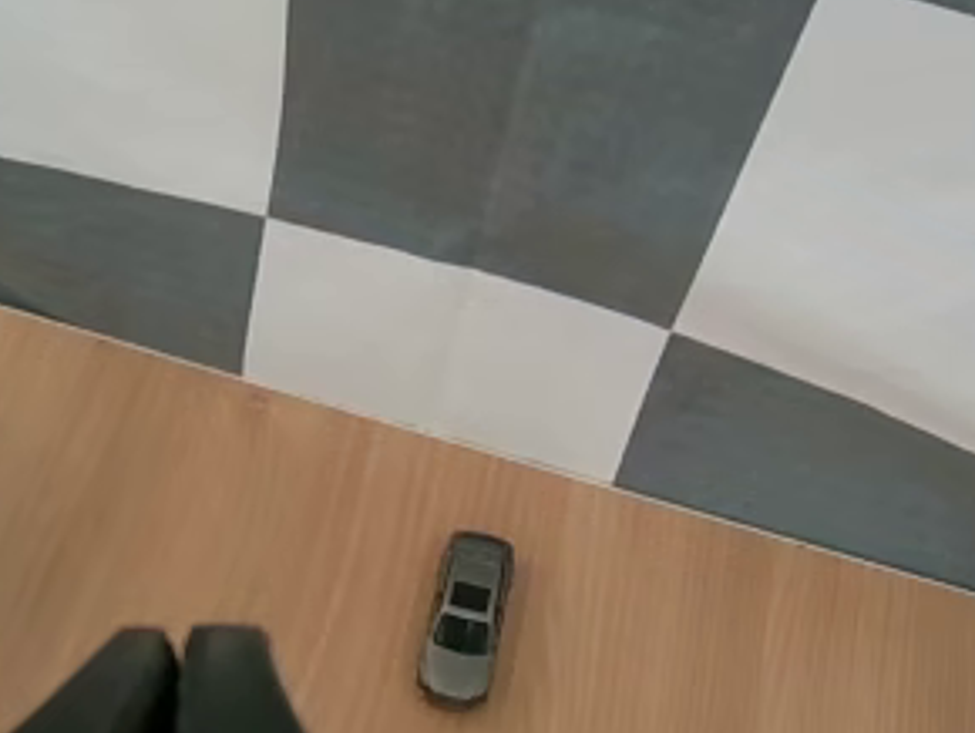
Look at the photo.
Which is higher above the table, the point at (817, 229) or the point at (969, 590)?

the point at (817, 229)

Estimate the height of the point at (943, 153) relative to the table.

188 mm

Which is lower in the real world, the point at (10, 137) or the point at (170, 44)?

the point at (10, 137)

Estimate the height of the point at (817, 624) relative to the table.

0 mm

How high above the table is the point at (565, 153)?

141 mm

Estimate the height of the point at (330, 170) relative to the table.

103 mm

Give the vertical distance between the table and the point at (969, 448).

77 mm

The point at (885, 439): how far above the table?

66 mm

